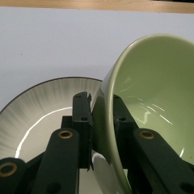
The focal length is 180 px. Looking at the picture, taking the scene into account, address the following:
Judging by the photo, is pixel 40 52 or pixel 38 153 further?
pixel 40 52

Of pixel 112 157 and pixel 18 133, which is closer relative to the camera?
pixel 112 157

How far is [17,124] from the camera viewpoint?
16.0cm

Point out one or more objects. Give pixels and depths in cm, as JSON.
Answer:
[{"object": "bowl", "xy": [181, 108], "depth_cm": 14.5}, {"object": "plate", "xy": [27, 121], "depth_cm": 16.8}]

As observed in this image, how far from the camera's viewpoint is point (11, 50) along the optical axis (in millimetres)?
225

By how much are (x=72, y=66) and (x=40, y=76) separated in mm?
48

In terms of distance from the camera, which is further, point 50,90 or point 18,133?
point 50,90

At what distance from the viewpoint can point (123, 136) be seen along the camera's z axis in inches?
2.93

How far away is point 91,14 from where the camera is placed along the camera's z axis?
33.3 centimetres

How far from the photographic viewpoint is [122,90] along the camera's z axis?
135mm

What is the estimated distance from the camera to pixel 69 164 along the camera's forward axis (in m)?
0.054

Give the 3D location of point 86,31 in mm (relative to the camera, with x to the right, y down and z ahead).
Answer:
(-18, -111, 298)

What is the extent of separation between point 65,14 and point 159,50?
25.7cm

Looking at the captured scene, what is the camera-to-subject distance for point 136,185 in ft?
0.223

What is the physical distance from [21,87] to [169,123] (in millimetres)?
160

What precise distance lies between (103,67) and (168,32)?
0.656 ft

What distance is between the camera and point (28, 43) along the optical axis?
24.3 cm

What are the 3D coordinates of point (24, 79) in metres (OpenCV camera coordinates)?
(-0.089, -0.021, 0.206)
